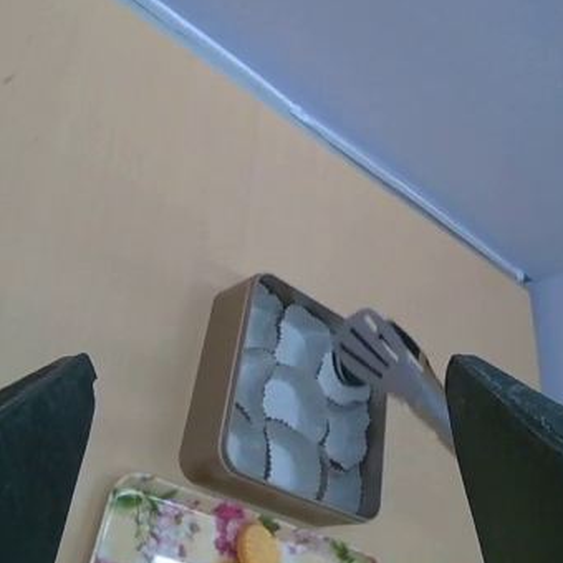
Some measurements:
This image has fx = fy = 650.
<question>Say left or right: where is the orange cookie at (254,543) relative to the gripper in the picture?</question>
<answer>left</answer>
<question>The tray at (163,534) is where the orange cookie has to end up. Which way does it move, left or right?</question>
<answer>left</answer>
